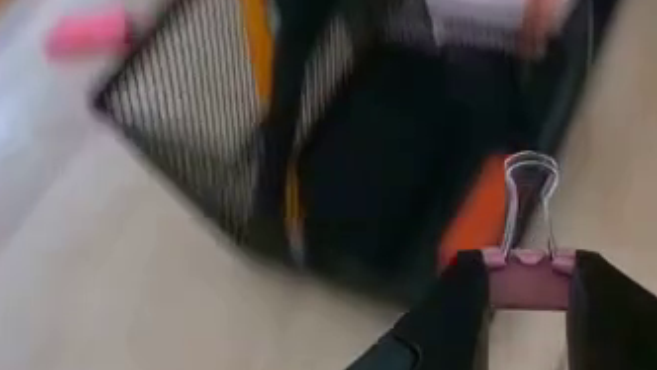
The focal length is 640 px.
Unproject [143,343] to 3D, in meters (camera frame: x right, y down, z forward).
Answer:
(-0.068, 0.060, 0.259)

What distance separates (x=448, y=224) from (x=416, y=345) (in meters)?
0.172

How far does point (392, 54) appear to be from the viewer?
0.285m

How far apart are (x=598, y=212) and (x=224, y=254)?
0.149 m

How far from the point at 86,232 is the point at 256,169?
0.346 ft

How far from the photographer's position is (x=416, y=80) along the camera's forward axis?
0.277 metres

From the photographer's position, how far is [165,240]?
28.2 cm

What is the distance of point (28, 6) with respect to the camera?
0.395m

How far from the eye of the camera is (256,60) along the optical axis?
0.221m

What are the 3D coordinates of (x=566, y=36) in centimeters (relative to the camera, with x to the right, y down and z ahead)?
(10.5, -6.6, 26.9)

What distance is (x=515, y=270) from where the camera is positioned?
0.104m

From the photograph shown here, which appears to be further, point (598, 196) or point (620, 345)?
point (598, 196)

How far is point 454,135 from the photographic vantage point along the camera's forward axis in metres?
0.259

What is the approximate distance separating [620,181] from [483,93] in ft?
0.219

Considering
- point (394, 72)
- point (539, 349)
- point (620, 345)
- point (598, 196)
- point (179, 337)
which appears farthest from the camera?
point (394, 72)

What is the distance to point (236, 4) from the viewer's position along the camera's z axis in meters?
0.219

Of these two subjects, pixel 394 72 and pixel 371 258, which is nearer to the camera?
pixel 371 258
